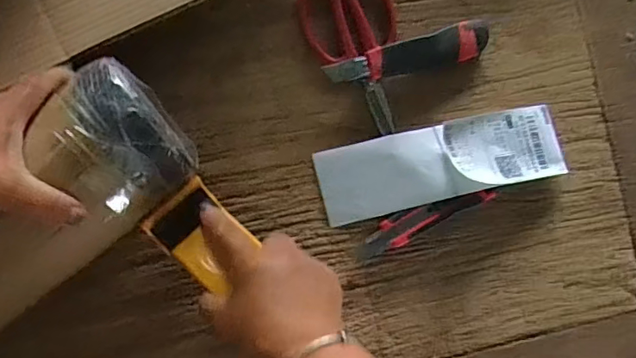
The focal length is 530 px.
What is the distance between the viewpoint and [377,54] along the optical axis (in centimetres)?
52.3

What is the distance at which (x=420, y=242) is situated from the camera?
0.531 m

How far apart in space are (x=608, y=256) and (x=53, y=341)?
0.566 meters

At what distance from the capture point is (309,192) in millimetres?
527

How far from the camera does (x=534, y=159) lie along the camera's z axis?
54.6 cm

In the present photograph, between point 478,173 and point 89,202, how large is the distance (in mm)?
354

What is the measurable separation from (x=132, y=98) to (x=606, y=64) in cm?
48.5

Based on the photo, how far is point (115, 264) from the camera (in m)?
0.506

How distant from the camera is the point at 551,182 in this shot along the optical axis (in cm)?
55.9

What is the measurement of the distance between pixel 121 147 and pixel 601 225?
1.585 ft

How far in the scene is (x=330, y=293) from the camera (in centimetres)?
40.2

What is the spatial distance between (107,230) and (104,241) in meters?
0.018

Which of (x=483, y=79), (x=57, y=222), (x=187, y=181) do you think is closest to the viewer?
(x=57, y=222)

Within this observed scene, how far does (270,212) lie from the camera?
20.54 inches

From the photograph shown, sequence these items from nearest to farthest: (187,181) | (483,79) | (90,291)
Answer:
(187,181) → (90,291) → (483,79)

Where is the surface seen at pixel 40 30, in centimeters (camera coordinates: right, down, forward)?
(-23.2, -12.4, 44.2)

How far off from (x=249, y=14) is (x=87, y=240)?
0.262 meters

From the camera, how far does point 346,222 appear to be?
528 mm

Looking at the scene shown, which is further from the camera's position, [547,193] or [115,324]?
[547,193]

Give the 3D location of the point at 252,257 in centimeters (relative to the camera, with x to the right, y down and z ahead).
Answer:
(-4.9, 5.9, 39.3)

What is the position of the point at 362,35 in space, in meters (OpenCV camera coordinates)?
(0.044, -0.143, 0.528)

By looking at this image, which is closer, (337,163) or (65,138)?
(65,138)

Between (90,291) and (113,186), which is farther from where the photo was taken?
(90,291)
